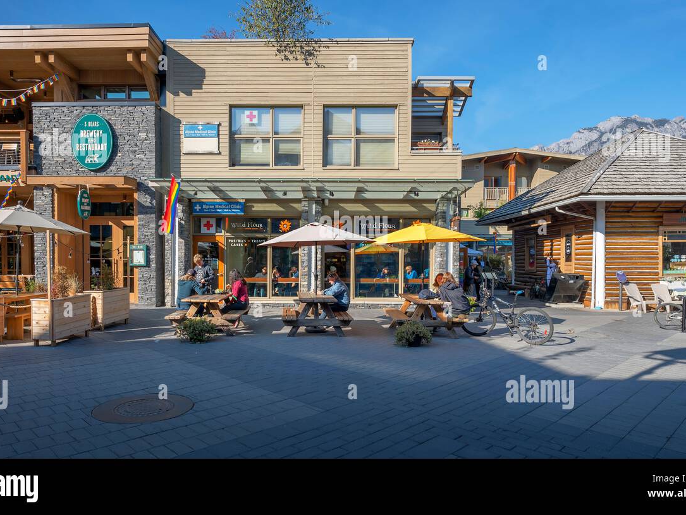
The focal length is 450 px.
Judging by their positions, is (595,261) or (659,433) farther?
(595,261)

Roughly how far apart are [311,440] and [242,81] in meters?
13.3

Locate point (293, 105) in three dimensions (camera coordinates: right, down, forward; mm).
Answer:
(-1636, -5007, 14809)

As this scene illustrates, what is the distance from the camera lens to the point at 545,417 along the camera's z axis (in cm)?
477

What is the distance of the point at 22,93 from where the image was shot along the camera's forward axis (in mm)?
16881

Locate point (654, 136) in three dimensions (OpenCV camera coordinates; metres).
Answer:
(12.24, -4.73, 17.31)

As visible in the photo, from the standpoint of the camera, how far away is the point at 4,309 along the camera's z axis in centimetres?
881

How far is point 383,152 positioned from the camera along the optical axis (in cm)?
1477

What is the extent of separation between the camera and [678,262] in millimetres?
14560

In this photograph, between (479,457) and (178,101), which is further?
(178,101)

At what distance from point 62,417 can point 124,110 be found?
1248 centimetres

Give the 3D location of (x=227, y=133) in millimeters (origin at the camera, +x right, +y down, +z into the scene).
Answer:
(-3770, -4059, 14821)

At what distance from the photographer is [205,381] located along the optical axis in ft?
20.1

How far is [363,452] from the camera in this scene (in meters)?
3.89

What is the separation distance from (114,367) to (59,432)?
267 centimetres

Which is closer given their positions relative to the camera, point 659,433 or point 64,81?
point 659,433

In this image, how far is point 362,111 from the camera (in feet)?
48.6

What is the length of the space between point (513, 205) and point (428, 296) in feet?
41.7

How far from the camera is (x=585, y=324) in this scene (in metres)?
11.3

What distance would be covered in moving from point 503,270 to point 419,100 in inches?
665

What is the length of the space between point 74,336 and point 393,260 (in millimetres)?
9266
